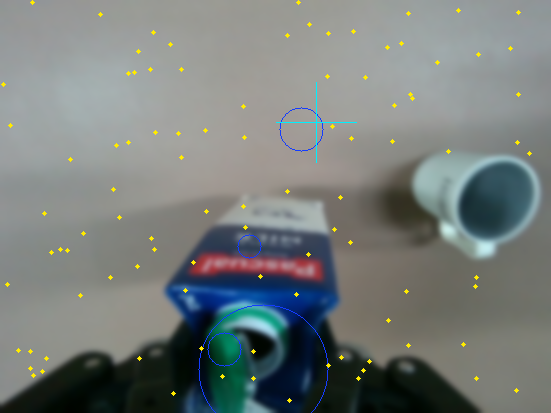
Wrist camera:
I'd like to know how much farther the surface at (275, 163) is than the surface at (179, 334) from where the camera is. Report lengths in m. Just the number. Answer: 0.253
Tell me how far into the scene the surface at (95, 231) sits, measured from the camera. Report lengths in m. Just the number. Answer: 0.398
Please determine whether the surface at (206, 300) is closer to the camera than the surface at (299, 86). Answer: yes
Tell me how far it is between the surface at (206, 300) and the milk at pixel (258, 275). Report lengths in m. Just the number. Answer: 0.023
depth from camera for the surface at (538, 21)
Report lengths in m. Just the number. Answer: 0.355
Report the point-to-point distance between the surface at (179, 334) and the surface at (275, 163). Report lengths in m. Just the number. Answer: 0.276
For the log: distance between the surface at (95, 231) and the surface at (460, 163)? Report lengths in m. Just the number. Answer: 0.410
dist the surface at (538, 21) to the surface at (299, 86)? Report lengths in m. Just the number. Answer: 0.263
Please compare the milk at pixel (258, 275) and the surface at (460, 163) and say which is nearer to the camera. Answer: milk at pixel (258, 275)
